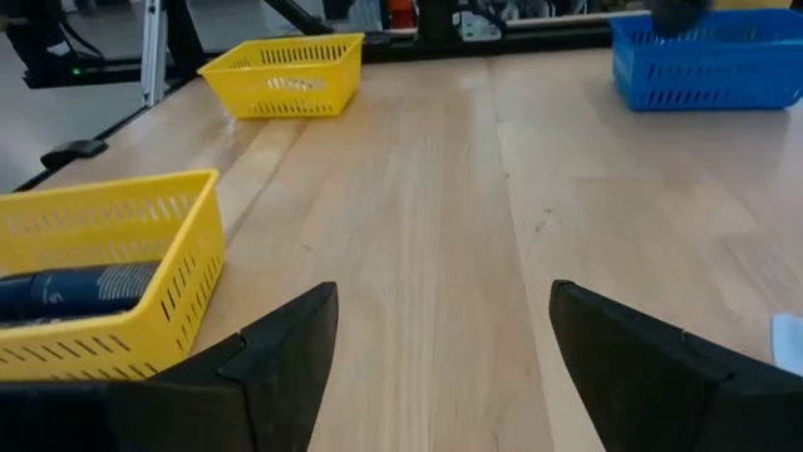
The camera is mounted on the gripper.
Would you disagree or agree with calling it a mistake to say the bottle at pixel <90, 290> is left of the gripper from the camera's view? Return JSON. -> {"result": "disagree"}
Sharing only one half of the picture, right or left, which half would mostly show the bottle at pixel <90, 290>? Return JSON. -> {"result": "left"}
